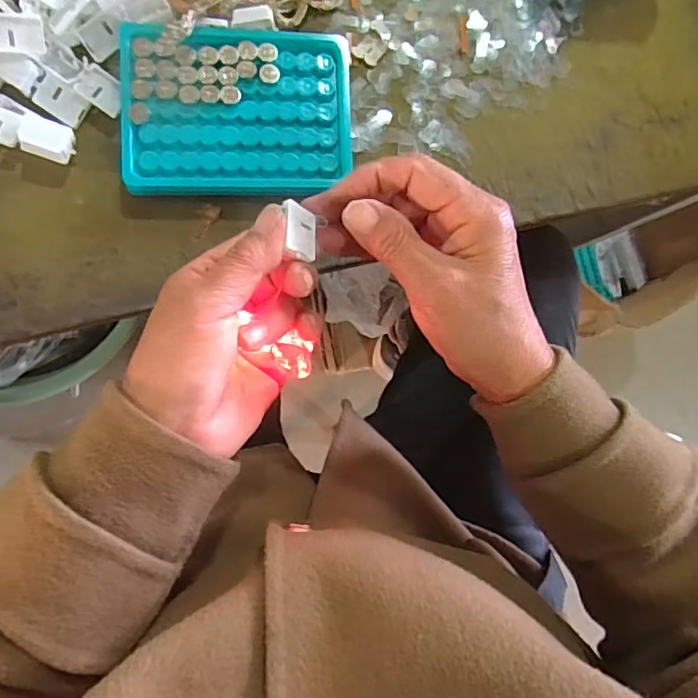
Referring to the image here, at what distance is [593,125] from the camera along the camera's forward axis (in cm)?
35.9

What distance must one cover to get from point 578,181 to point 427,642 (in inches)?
11.82

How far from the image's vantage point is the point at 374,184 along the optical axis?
25.0 centimetres

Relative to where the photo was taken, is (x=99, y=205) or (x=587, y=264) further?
(x=587, y=264)

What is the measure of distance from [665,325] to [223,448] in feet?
3.90

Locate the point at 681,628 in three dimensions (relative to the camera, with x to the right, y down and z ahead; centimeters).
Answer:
(16.7, 14.0, 26.6)

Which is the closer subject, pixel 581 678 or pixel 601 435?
pixel 581 678

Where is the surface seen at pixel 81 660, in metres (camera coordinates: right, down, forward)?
(-0.110, 0.128, 0.219)

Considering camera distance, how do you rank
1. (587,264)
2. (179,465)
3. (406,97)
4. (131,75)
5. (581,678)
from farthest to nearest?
(587,264)
(406,97)
(131,75)
(179,465)
(581,678)

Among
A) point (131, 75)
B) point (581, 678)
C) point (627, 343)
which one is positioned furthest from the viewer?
point (627, 343)

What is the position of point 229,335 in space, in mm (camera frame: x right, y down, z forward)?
(-53, -6, 236)

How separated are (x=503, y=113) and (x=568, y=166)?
5.6 cm

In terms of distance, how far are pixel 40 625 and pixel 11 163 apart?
24.4cm

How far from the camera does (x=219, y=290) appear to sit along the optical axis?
0.23 meters

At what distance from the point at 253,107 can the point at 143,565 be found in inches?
9.90

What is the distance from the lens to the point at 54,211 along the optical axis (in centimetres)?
30.4

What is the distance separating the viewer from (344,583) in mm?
225

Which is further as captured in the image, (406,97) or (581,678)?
(406,97)

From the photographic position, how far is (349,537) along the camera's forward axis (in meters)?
0.25

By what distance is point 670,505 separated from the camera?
25.5 centimetres

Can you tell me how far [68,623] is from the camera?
0.21 meters

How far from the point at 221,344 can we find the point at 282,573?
0.336 feet

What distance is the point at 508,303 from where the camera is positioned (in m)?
0.25
